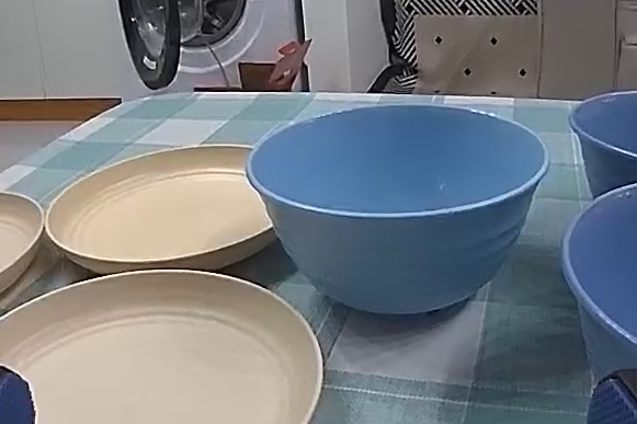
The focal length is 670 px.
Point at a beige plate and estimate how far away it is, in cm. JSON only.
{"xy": [172, 387], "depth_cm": 32.7}
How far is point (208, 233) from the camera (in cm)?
48.4
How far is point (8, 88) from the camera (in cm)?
239.8
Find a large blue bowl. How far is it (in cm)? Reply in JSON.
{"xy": [458, 184], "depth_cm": 42.1}
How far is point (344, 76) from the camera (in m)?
1.902
